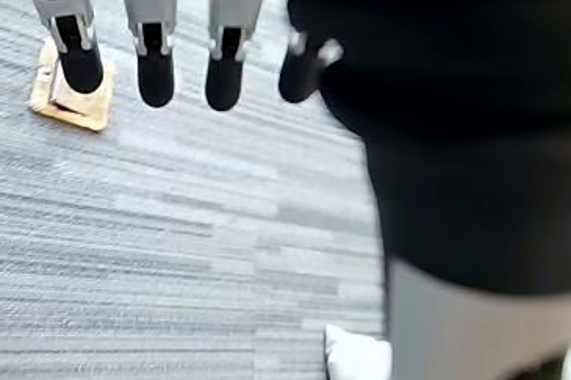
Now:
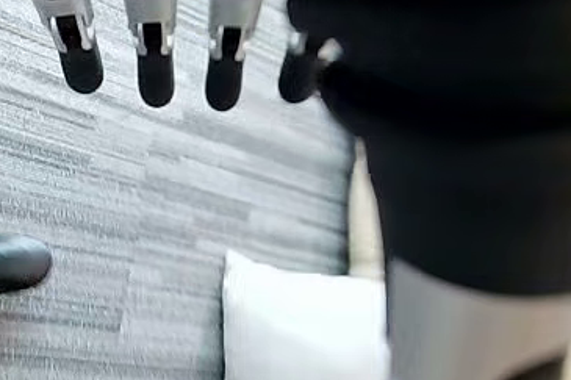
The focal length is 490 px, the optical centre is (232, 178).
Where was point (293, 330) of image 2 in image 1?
out of view
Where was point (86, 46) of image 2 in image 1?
on the gripper
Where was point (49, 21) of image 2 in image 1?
on the gripper
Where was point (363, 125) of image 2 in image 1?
on the gripper
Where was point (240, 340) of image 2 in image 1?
out of view
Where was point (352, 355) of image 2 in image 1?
out of view
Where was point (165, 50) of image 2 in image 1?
on the gripper
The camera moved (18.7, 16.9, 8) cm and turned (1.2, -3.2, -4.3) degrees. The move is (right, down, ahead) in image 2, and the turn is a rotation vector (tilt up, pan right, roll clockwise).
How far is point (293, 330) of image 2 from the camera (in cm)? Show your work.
In image 1: out of view, so can't triangulate
Estimated depth ≈ 66.9 cm
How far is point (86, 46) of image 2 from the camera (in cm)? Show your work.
In image 1: it moves with the camera, so can't triangulate
Estimated depth ≈ 16.5 cm
